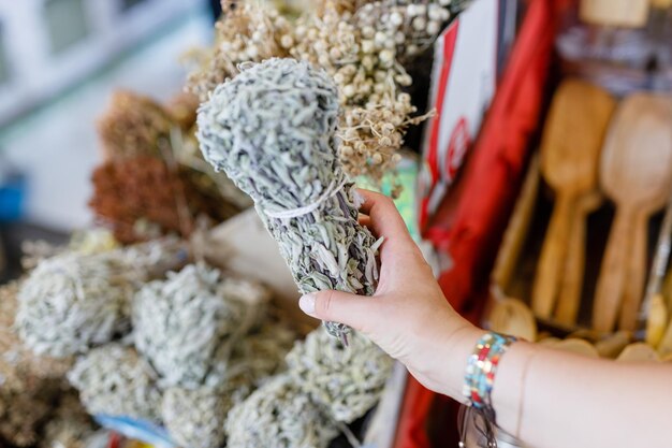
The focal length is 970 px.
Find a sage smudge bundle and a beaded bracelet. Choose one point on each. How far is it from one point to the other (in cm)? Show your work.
Sage smudge bundle: at (292, 171), depth ≈ 63.0 cm
Beaded bracelet: at (484, 371), depth ≈ 66.1 cm
Difference in the image plane ≈ 18.7 cm
Depth difference = 66.1 − 63.0 = 3.1 cm
Straight-line distance = √(difference in the image plane² + depth difference²) = √(18.7² + 3.1²) = 19.0 cm
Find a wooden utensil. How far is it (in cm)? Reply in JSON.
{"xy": [567, 174], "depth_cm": 112.0}
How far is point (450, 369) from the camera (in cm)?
66.8
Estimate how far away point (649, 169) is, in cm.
110.3
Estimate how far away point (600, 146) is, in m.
1.152
